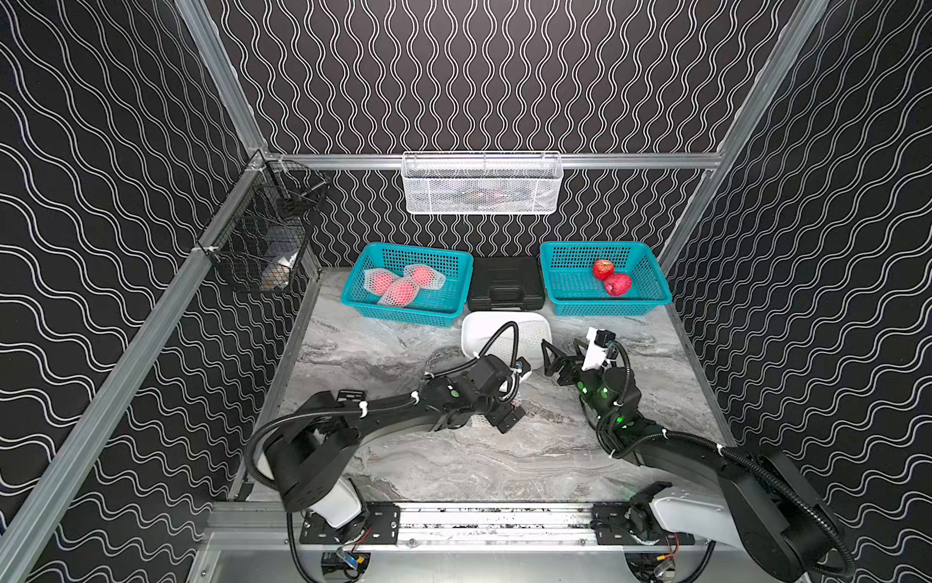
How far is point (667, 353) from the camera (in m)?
1.025
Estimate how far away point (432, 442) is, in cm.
87.6
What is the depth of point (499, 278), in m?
1.116
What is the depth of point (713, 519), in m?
0.521
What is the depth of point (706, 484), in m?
0.512
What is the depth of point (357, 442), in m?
0.446
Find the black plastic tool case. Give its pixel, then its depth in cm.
(498, 283), 111.4 cm
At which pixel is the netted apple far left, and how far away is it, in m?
(377, 279), 1.099 m
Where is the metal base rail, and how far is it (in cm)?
(607, 535), 74.5 cm
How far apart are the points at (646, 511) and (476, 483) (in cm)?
34.4
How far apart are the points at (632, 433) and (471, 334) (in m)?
0.503
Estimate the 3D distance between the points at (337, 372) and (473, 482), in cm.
46.0
